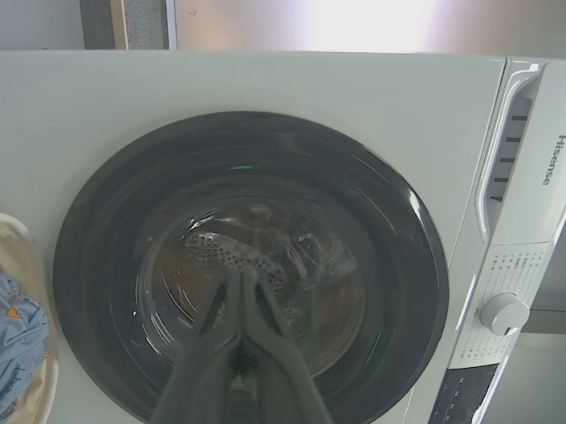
the depth at the spot at (x=498, y=142)?

The depth is 16.4in.

How far away from the viewer does the control knob @ (x=502, y=313) sit?

It's roughly 19.4in from the lens.

If I'm looking through this camera, how far away is the spot at (x=507, y=38)?

Depth: 43.1in.

Depth to the spot at (x=522, y=300), please.

19.8in.

Range to the spot at (x=237, y=85)?

It's 15.3in away.

How much distance separates the camera from the spot at (x=50, y=315)?

I'd estimate 18.6in.

For this image, is the spot at (x=416, y=203) less than 30in away from the camera? (Y/N)

Y

Measure the straight-line distance from the control knob @ (x=502, y=313) to the spot at (x=498, y=142).

That's roughly 8.5in.

